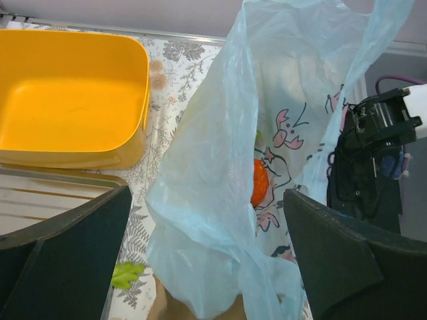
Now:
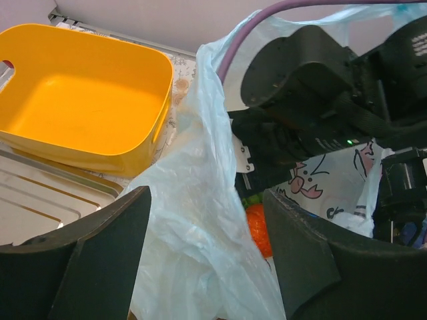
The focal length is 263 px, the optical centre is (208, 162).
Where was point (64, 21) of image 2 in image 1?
[13, 19]
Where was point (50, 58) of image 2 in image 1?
[14, 63]
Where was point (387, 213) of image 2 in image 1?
[369, 151]
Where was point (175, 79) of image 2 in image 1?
[149, 61]
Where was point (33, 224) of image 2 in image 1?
hidden
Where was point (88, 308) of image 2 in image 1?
on the gripper
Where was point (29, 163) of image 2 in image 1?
[23, 174]
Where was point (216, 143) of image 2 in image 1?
moved
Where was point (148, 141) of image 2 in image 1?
[139, 130]
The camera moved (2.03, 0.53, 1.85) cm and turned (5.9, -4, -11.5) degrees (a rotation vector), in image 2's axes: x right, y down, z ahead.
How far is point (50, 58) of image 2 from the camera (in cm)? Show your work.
Same point in image 1: (14, 63)
Lens distortion: small
Corrected for the turn = (14, 63) rotated by (-5.9, 4, 11.5) degrees = (66, 65)
Parallax in x = 66 - 50 = 16 px
Pixels from centre = 66 - 208 = -142 px
Depth = (focal length × move right - pixels from centre × move ahead) / parallax = (263 × 2.03 - (-142) × 1.85) / 16 = (533.89 - (-262.7)) / 16 = 796.59 / 16 = 49.8 cm
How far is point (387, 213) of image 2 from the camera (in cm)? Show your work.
Same point in image 1: (369, 151)
Lens distortion: small
Corrected for the turn = (369, 151) rotated by (-5.9, 4, 11.5) degrees = (393, 214)
Parallax in x = 393 - 387 = 6 px, too small to triangulate
Estimated depth ≈ 37.0 cm
